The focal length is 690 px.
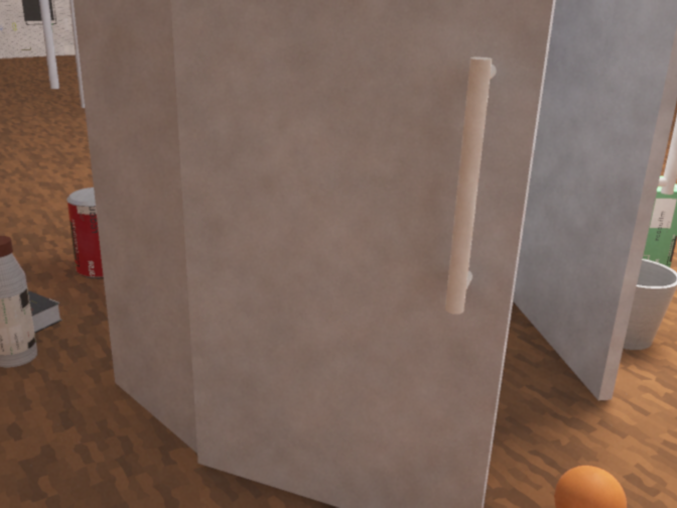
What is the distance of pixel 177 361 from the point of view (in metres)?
0.59

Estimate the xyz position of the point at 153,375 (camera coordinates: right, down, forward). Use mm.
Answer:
(-170, 112, 628)

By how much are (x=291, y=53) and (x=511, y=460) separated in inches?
15.76

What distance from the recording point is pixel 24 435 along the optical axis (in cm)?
61.6

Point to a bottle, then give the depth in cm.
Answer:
(5, 303), 69.2 cm

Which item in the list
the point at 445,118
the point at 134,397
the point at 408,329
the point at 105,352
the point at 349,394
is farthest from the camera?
the point at 105,352

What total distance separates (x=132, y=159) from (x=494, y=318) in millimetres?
311

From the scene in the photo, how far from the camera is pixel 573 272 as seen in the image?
73.9 centimetres

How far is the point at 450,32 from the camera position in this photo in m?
0.39

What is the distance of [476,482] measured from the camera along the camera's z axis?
49.1 centimetres

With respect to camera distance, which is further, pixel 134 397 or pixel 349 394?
pixel 134 397

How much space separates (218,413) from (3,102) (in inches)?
73.27

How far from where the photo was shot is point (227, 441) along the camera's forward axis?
1.857ft

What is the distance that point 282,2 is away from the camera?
0.42m

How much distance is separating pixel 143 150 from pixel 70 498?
0.28 metres

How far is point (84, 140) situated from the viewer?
164.4 centimetres

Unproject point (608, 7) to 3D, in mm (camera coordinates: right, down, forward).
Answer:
(253, -231, 657)

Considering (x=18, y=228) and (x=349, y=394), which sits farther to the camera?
(x=18, y=228)
